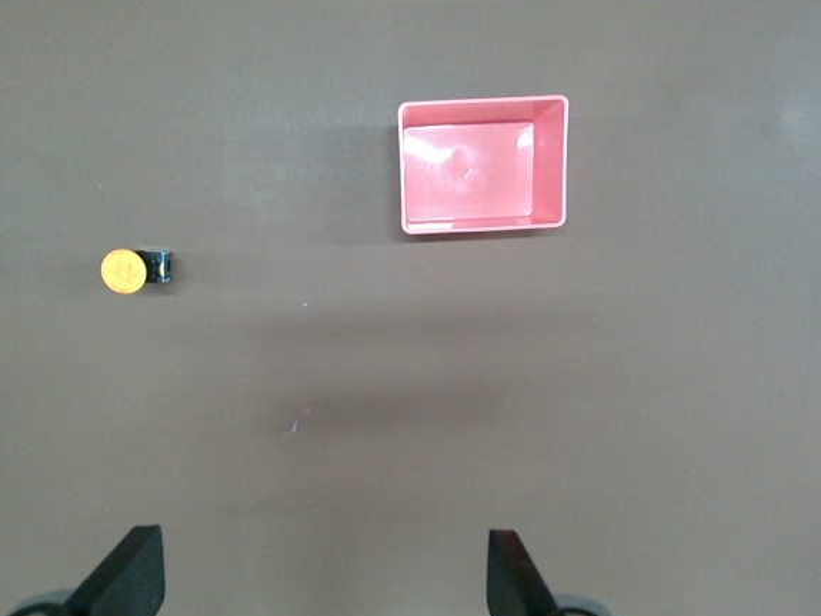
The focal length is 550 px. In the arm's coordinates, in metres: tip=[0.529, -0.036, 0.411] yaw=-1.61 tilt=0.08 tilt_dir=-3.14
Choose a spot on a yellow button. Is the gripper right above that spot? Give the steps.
Yellow button: pixel (124, 272)
Going straight down, the gripper lands at: (351, 322)
Offset right in the picture ≈ -0.197 m
Offset up in the picture ≈ 0.061 m
Picture right, in the arm's axes = (cos(yaw), sin(yaw)) = (cos(-1.61), sin(-1.61)) = (-0.039, -0.999)
Picture up, in the arm's axes = (-sin(yaw), cos(yaw)) = (0.999, -0.039)
Move = offset right * picture right + offset up * picture up = -0.197 * (-0.039, -0.999) + 0.061 * (0.999, -0.039) = (0.069, 0.194) m
Target = tip + move = (0.529, -0.036) + (0.069, 0.194) = (0.598, 0.158) m
Distance to move = sqrt(0.069^2 + 0.194^2) = 0.206 m
Lined up (within 0.02 m)? 0.206 >= 0.02, so no
